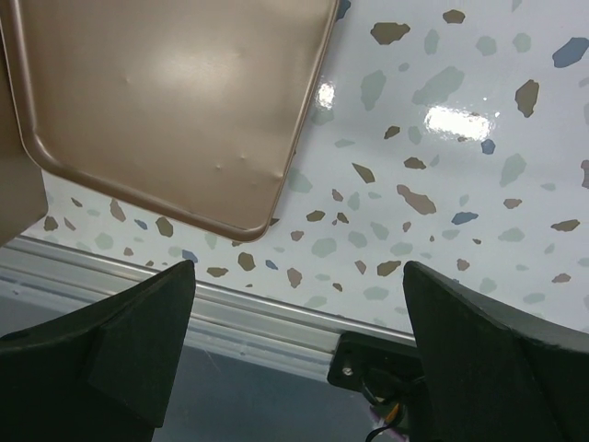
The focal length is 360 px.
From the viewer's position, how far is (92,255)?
1.060 feet

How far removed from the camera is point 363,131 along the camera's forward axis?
0.22 meters

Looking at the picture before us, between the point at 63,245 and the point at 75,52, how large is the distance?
0.581 ft

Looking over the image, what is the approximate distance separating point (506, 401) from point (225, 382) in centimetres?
36.1

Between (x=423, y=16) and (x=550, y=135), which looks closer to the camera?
(x=423, y=16)

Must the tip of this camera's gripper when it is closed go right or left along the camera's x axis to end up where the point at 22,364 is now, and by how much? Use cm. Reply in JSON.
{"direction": "left", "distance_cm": 4.3}

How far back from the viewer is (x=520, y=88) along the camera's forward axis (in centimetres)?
19.1

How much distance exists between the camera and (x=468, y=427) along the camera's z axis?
92 millimetres

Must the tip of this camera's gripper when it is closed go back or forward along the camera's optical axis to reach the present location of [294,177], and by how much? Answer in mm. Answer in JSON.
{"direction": "forward", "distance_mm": 95}

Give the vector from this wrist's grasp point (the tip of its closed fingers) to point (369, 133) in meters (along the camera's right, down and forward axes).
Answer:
(0.042, -0.075, 0.069)

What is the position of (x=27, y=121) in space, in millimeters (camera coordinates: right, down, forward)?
(-192, -74, 250)

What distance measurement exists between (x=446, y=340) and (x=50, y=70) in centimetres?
27.6

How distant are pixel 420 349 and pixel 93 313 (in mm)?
104

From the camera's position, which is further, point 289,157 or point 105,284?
point 105,284

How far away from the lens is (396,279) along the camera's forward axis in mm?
277

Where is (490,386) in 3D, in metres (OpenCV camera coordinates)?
(0.043, 0.036, 0.081)

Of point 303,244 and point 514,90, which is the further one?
point 303,244

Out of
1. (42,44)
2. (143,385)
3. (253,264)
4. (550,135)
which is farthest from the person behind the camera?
(253,264)

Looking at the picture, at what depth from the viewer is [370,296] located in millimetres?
291

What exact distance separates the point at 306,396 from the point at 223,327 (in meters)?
0.12

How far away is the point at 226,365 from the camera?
1.217 feet

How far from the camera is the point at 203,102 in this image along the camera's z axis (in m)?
0.23

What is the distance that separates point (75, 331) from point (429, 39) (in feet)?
0.65

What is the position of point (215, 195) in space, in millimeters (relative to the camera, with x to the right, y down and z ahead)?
(-62, -22, 262)

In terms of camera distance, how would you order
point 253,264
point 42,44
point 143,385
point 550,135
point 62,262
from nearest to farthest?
point 143,385, point 550,135, point 42,44, point 253,264, point 62,262

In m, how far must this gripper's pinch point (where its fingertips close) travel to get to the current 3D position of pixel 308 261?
0.13

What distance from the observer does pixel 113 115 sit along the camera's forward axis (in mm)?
242
